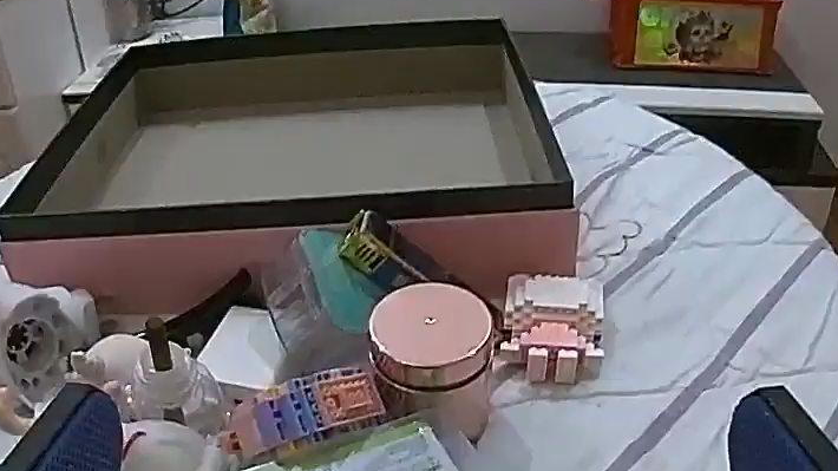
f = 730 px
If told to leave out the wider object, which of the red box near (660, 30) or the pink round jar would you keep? the pink round jar
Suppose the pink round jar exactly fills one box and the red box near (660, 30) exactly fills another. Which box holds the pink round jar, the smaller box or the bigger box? the smaller box
